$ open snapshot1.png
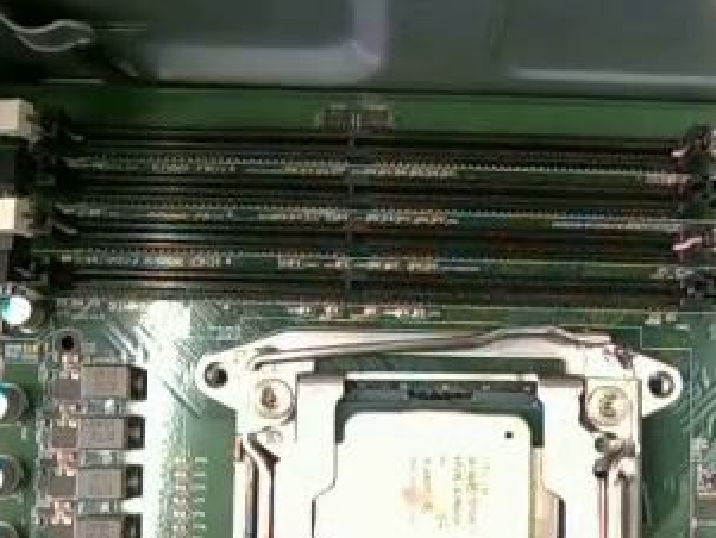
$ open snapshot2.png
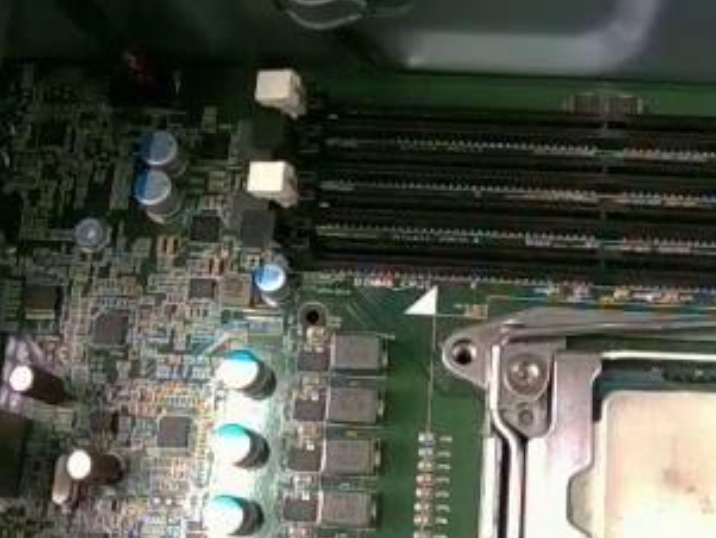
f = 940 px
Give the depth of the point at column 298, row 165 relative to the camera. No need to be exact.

approximately 196 millimetres

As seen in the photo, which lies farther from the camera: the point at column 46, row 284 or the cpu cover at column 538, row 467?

the point at column 46, row 284

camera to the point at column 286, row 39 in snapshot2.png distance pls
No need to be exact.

approximately 208 millimetres

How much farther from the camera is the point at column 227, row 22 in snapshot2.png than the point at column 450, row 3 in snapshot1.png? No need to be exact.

33 millimetres

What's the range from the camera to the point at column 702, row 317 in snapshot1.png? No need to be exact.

approximately 197 millimetres

